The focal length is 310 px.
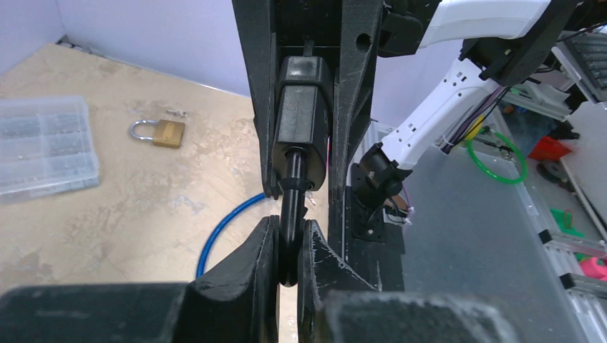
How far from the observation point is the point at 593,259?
72.7cm

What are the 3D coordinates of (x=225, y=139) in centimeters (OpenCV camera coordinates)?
(-18.0, -7.3, 68.0)

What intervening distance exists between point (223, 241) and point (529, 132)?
4.850 ft

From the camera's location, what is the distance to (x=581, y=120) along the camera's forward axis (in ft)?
8.201

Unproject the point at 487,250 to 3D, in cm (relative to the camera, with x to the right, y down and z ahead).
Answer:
(40.0, 17.3, 68.2)

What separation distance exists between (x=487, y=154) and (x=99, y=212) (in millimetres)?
991

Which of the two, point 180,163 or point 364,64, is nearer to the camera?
point 364,64

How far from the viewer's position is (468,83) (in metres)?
0.456

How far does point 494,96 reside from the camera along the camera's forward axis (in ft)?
2.416

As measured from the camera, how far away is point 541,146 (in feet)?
8.128

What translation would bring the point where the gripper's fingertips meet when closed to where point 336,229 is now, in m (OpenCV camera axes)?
(0.065, 0.087, 0.463)

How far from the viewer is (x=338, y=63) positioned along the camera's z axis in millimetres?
175

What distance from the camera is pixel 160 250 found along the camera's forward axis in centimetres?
48.9

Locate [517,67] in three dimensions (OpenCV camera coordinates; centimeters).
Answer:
(28.4, -14.3, 41.4)

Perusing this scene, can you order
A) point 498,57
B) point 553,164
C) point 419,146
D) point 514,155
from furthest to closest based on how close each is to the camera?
point 553,164
point 514,155
point 419,146
point 498,57

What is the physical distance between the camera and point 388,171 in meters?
0.556

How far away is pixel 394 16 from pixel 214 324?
10.98 inches

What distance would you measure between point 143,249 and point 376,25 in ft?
1.573

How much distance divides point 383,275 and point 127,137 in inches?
22.10

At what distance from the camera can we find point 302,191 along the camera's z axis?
12.9 centimetres

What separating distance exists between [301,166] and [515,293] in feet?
2.295

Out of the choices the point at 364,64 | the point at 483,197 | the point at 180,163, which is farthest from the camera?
the point at 483,197

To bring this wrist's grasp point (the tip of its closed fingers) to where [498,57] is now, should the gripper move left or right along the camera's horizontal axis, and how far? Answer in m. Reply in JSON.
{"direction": "right", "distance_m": 0.270}

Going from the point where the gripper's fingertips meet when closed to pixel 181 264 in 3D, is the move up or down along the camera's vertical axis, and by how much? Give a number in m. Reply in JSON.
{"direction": "down", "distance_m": 0.120}

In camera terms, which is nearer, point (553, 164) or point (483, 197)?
point (483, 197)

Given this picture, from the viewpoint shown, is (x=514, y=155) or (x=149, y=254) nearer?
(x=149, y=254)

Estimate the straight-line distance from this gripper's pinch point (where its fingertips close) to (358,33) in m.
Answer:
0.101
